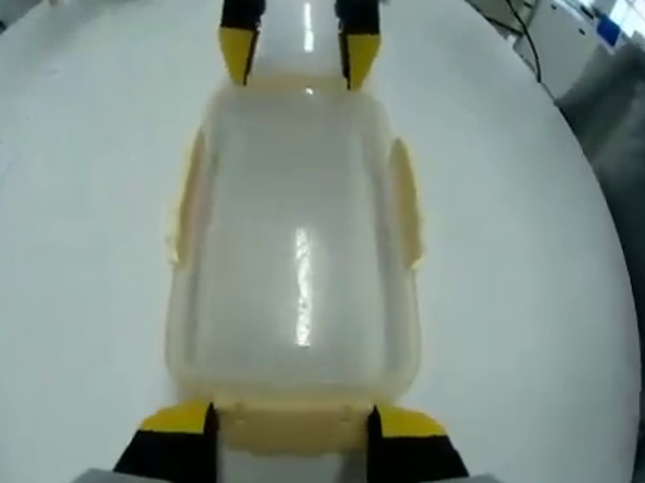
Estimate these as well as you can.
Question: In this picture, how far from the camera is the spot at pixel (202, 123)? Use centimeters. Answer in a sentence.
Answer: The camera is 18.3 cm from the spot at pixel (202, 123).

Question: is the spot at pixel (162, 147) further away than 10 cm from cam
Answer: Yes

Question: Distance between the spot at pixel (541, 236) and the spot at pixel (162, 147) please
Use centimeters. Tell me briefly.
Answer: ~26.3 cm

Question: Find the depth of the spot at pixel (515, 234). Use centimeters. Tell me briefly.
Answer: Roughly 17.8 cm.

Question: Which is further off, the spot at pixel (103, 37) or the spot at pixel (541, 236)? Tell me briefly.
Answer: The spot at pixel (103, 37).

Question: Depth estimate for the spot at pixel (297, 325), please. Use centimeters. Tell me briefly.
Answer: 12.7 cm from the camera.

